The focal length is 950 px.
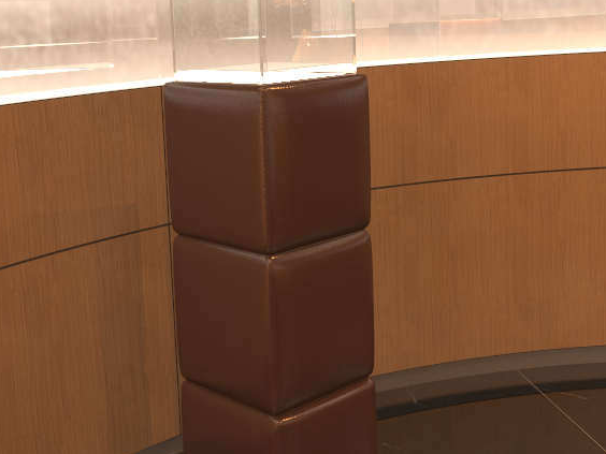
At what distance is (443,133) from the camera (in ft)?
13.6

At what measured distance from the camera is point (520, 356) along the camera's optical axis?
15.0 feet

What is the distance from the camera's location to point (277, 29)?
2.66 m

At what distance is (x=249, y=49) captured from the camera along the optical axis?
8.71ft

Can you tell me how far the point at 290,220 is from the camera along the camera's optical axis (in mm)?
2744

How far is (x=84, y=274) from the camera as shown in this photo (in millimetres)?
3262

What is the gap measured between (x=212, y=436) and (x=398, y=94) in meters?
1.71

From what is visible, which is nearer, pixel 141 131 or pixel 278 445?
pixel 278 445

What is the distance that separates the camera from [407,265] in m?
4.21

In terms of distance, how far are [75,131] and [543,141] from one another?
215 centimetres

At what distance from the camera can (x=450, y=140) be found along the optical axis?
4.17m

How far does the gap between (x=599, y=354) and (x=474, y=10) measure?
1733 millimetres

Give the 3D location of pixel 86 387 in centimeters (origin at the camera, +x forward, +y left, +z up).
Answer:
(334, 76, -57)

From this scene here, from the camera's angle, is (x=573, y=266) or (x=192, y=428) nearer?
(x=192, y=428)

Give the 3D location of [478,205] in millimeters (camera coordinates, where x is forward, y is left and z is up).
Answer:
(4283, -768, 98)

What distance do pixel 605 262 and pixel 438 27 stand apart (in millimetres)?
1343

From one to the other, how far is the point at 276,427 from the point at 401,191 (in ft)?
5.12

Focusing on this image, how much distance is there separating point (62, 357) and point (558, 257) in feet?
7.61

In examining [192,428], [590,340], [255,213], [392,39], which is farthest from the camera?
[590,340]

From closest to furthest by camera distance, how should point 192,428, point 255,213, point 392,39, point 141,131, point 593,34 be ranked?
point 255,213 → point 192,428 → point 141,131 → point 392,39 → point 593,34

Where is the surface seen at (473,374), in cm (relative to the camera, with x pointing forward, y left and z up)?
(451, -77, -67)

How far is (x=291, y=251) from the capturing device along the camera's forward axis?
280 cm

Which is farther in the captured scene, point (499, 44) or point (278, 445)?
point (499, 44)
